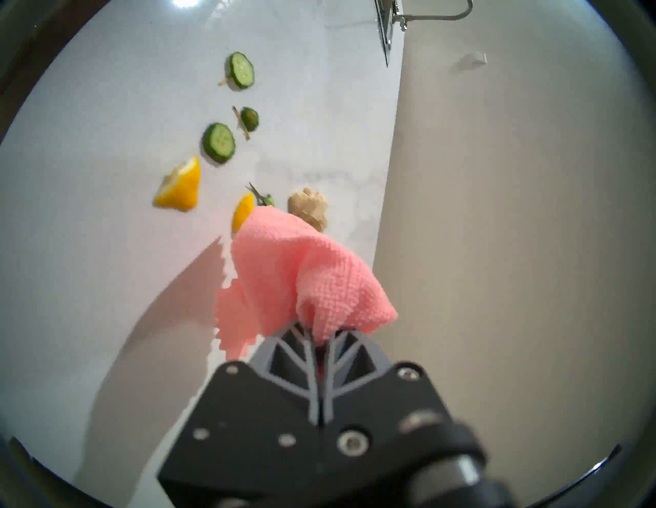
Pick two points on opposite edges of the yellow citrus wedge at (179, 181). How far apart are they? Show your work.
Actual size ~ 2.1 cm
Endpoints: (164, 179), (198, 185)
Size in the image = sqrt((198 - 164)**2 + (185 - 179)**2) = 35 px
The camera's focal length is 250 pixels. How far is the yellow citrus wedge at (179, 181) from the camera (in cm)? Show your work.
Depth = focal length * actual size / size in the image = 250 * 2.1 / 35 = 15.0 cm
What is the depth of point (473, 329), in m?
0.835
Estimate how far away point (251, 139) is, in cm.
21.1
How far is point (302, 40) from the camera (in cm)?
26.1
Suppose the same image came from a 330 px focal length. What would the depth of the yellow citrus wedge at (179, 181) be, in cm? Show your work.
Depth = focal length * actual size / size in the image = 330 * 2.1 / 35 = 19.8 cm
